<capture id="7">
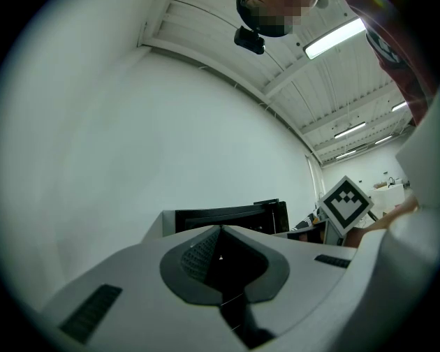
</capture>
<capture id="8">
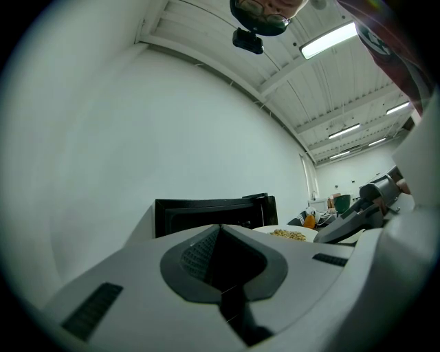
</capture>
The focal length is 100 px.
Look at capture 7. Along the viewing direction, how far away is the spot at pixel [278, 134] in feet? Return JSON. {"result_ft": 6.3}
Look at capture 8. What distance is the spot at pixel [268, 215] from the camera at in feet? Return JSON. {"result_ft": 1.2}
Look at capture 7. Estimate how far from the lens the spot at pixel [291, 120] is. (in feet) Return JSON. {"result_ft": 9.0}
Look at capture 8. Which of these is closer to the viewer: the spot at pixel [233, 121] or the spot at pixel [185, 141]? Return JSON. {"result": "spot at pixel [185, 141]"}
